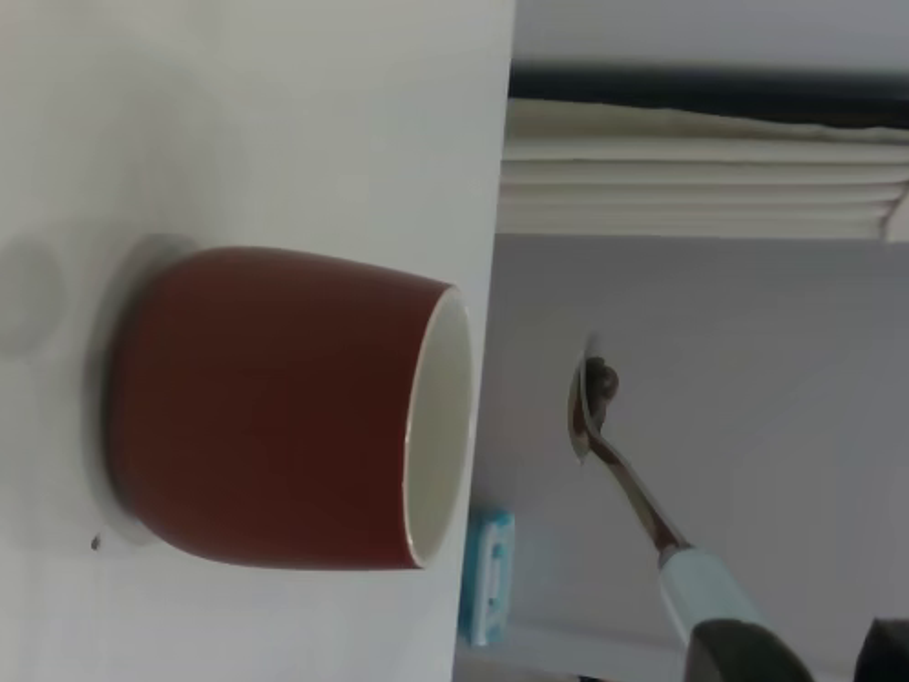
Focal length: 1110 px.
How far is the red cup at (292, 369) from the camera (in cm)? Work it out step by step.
True size: about 8.9 cm
Edges: (269, 568), (306, 255)
Apparent size = sqrt((306 - 269)^2 + (568 - 255)^2) = 315 px
Depth = focal length * true size / apparent size = 1110 * 8.9 / 315 = 31.4 cm
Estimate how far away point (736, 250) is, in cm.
144.6
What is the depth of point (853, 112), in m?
1.152
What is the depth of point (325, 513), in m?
0.294
